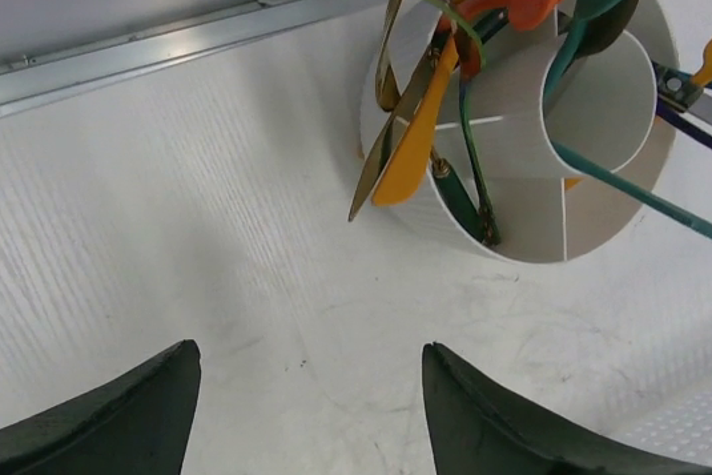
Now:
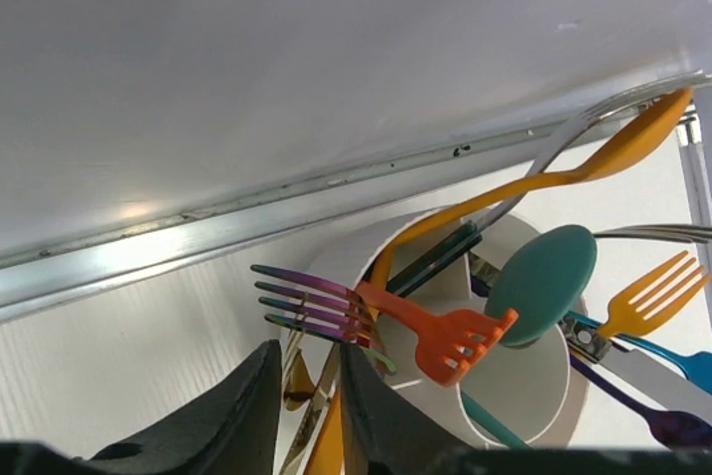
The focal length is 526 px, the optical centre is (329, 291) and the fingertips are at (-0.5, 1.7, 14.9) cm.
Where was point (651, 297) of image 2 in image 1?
out of view
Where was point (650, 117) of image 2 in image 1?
out of view
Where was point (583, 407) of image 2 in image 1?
[669, 154]
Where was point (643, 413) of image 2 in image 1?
out of view
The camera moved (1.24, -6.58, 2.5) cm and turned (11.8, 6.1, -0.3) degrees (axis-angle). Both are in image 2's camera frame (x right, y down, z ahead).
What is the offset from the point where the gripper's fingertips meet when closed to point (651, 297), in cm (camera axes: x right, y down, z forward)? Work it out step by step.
Match in image 1: out of view, so can't triangulate
Depth by eye ≈ 24.6 cm
Right of the camera = (x − centre x) × depth ÷ focal length = (651 − 329) × 24.6 ÷ 526 = 15.1 cm
Down from the camera = (y − centre y) × depth ÷ focal length = (297 − 291) × 24.6 ÷ 526 = 0.3 cm
Offset = (right, down, depth) − fingertips = (15.1, 0.3, 24.6) − (-0.5, 1.7, 14.9) = (15.6, -1.4, 9.7) cm
Is that point where the fingertips would close? no
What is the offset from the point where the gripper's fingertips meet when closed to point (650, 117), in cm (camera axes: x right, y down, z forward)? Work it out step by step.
Match in image 1: out of view, so can't triangulate
Depth by eye ≈ 17.8 cm
Right of the camera ≈ 11.0 cm
Down from the camera ≈ -6.0 cm
Offset = (right, down, depth) − fingertips = (11.0, -6.0, 17.8) − (-0.5, 1.7, 14.9) = (11.5, -7.7, 2.9) cm
Is that point where the fingertips would close? no
